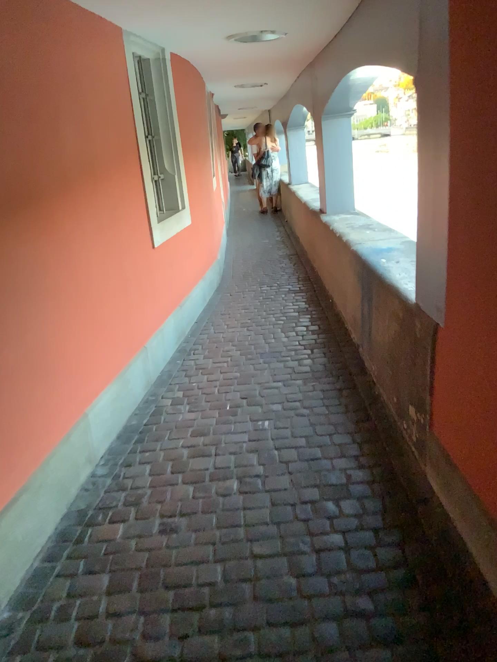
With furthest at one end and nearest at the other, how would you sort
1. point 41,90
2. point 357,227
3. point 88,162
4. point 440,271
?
point 357,227 → point 88,162 → point 41,90 → point 440,271

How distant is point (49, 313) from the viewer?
215 cm

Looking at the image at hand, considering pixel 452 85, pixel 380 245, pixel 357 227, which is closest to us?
pixel 452 85

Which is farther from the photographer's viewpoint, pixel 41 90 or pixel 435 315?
pixel 41 90

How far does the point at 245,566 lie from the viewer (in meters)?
1.81

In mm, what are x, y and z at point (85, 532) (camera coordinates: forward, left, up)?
(2066, 608, -785)

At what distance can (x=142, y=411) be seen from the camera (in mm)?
2988

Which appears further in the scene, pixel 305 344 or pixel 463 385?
pixel 305 344

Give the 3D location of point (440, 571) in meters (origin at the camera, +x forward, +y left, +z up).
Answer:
(1.71, -0.60, -0.77)

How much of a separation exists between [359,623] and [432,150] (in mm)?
1497

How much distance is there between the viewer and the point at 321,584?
170cm

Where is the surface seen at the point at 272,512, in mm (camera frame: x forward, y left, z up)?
(2061, -92, -706)

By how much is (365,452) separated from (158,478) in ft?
2.94

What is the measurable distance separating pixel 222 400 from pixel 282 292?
2.02 metres

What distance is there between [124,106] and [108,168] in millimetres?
496

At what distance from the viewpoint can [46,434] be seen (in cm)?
208

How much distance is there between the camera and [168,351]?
3.71m

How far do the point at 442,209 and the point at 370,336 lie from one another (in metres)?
1.26

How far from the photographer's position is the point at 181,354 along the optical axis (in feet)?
12.3

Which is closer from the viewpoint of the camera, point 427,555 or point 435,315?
point 427,555

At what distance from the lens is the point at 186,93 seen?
441 cm

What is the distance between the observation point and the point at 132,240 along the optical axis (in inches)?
123

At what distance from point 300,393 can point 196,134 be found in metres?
2.81
